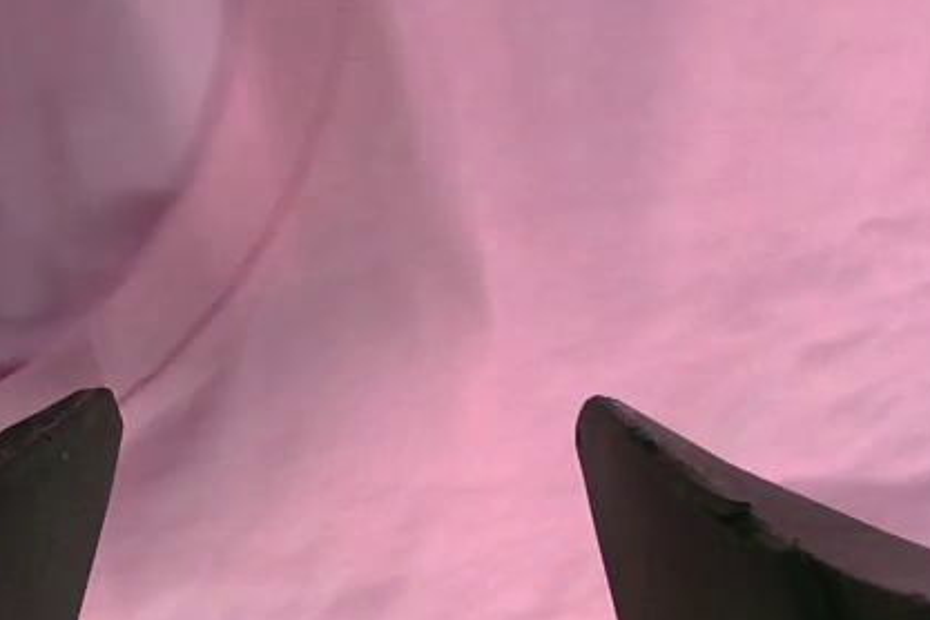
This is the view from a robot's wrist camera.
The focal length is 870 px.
Please estimate the fingertips' distance from the pink cloth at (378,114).
2.2 inches
